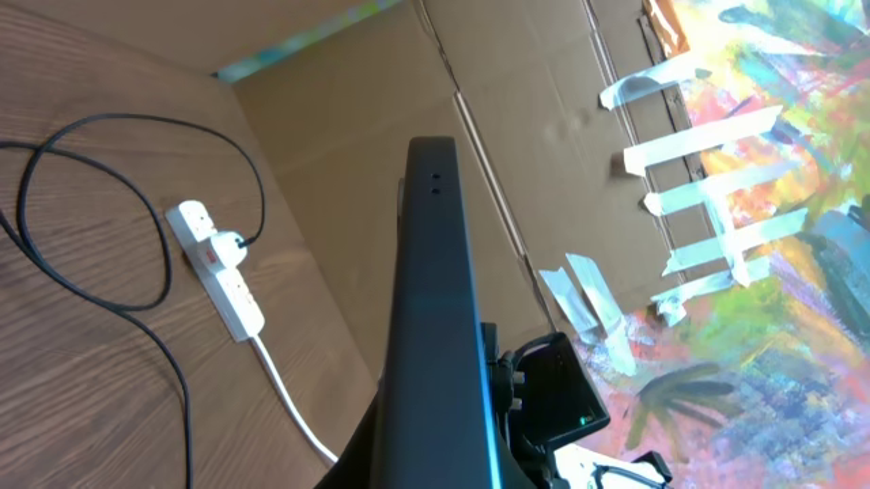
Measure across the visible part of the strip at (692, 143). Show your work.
Real size ≈ 32.5 cm
Edges: (625, 164), (776, 118)
Size in pixels = √((776 - 625)² + (164 - 118)²) = 158 px
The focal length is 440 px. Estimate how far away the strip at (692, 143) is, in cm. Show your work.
Depth = focal length × real size / size in pixels = 440 × 32.5 / 158 = 90.5 cm
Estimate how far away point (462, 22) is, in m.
0.906
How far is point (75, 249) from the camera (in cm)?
43.8
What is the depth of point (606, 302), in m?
1.009
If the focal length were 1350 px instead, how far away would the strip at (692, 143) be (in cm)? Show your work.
Depth = focal length × real size / size in pixels = 1350 × 32.5 / 158 = 277.7 cm
